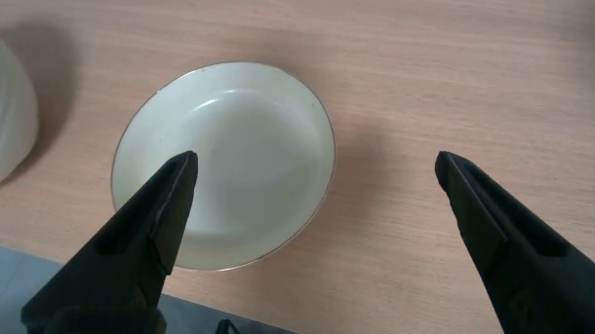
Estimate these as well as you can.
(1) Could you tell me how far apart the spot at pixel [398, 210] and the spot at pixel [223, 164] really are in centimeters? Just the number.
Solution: 11.6
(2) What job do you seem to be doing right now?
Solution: Possibly picking up a plate
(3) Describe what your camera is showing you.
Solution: A pale round plate sits on a wood-grain tabletop between two black gripper fingers, with part of another white object at the left edge.
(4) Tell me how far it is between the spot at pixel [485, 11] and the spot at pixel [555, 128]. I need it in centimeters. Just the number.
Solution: 12.8
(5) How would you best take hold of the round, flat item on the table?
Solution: Grip it gently by its rim
